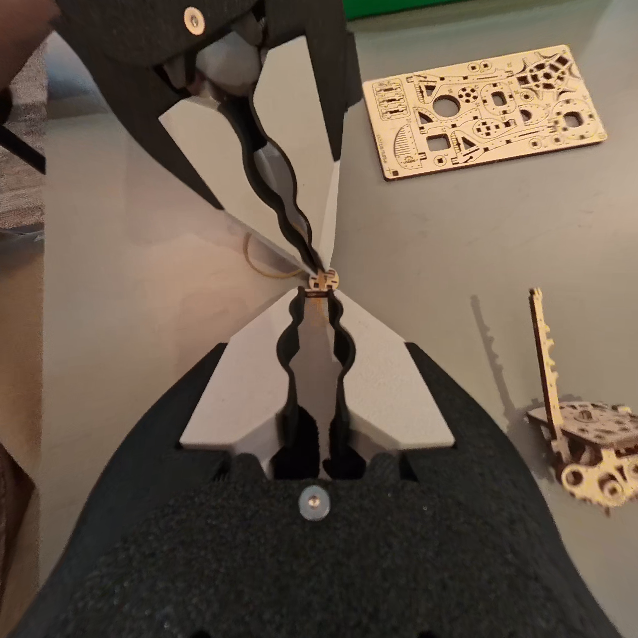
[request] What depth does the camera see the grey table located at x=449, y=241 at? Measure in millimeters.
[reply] 191 mm
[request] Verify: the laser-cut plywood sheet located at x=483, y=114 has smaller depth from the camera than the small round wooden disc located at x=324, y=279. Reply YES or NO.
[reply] NO
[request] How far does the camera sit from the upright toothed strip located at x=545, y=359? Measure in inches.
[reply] 5.6 in
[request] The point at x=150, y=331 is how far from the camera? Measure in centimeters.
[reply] 18.6 cm
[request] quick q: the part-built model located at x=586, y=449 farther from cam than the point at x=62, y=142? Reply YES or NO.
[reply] NO
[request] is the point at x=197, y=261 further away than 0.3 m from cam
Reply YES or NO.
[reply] NO
